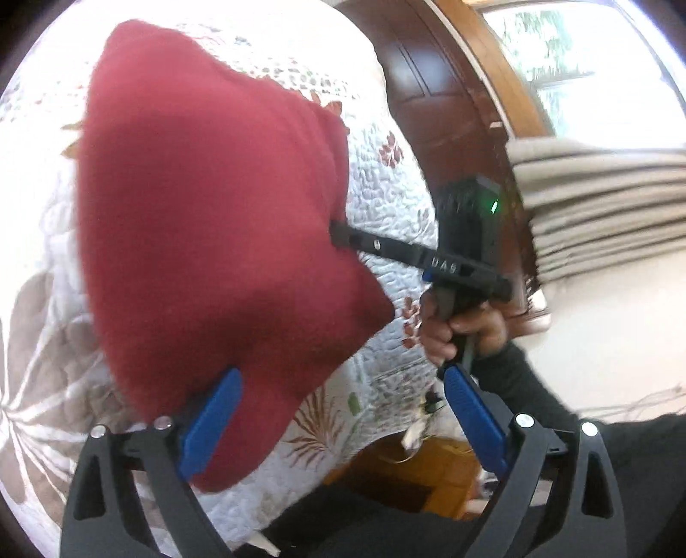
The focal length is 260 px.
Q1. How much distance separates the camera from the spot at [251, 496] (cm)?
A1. I'd estimate 14.7 cm.

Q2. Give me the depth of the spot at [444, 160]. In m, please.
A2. Roughly 0.841 m from the viewpoint.

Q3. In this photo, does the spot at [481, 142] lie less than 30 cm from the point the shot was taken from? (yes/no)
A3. no

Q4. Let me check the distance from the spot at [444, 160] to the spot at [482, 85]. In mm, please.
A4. About 396 mm apart.

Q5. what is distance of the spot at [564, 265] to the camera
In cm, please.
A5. Its depth is about 69.0 cm.

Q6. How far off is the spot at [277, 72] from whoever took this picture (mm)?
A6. Roughly 257 mm.

